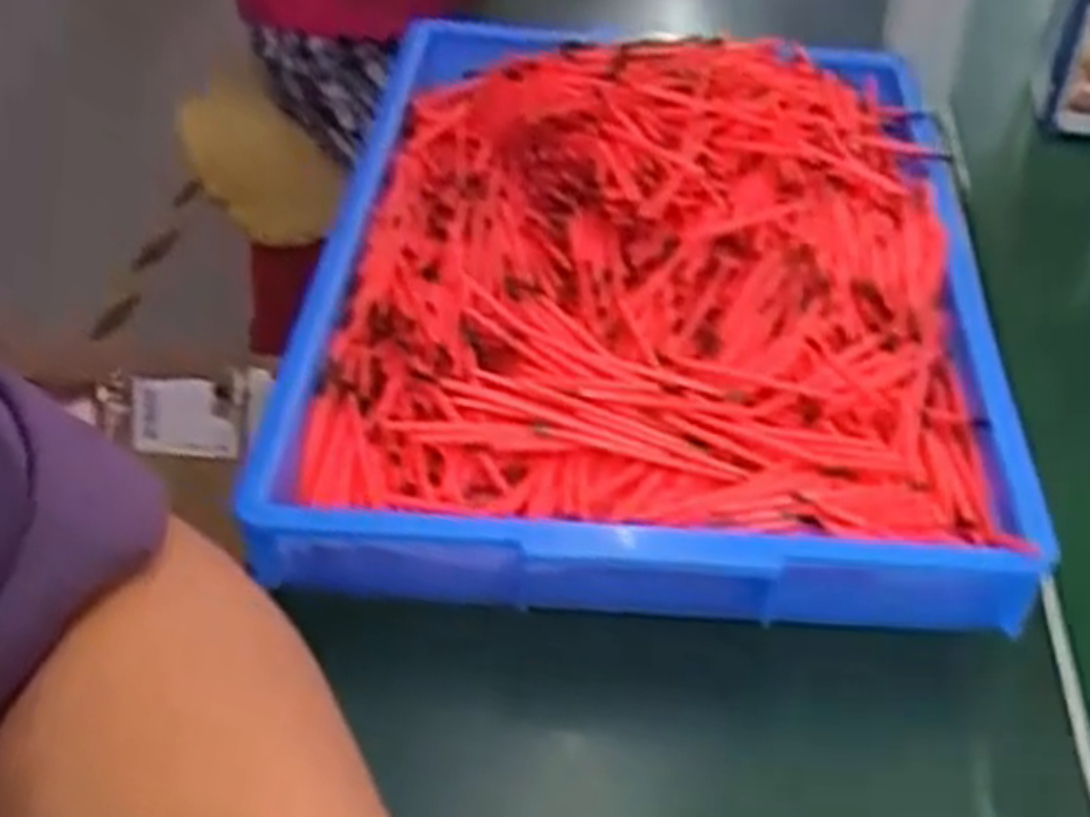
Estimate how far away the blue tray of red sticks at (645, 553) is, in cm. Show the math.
Endpoints: (234, 495), (1046, 500)
Real span ~ 35.5 cm
Span in the image = sqrt((1046 - 234)**2 + (500 - 495)**2) = 812 px
Focal length ~ 1310 px
Distance from the camera = focal length * real span / span in the image = 1310 * 35.5 / 812 = 57.3 cm
